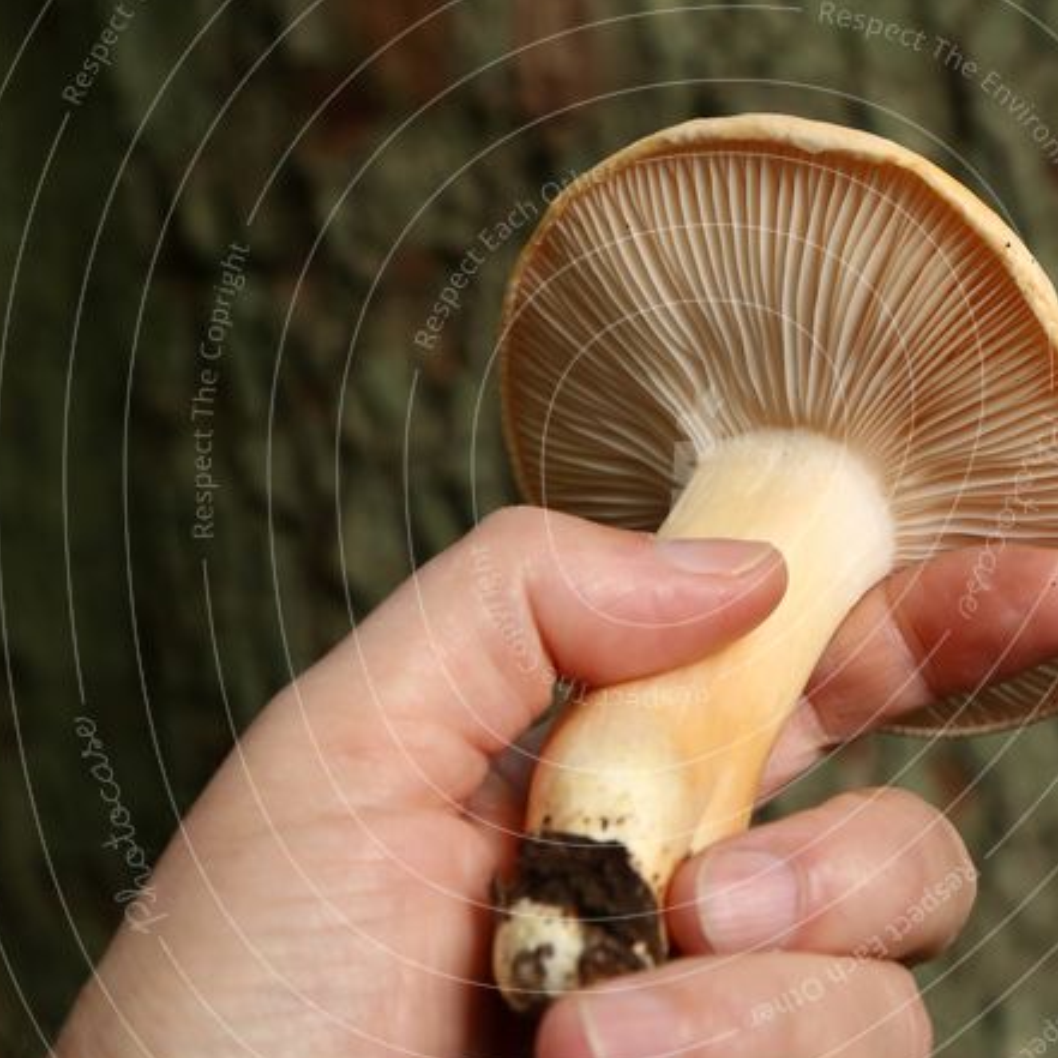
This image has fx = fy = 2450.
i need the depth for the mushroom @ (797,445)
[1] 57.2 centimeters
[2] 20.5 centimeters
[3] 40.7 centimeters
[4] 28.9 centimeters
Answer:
4
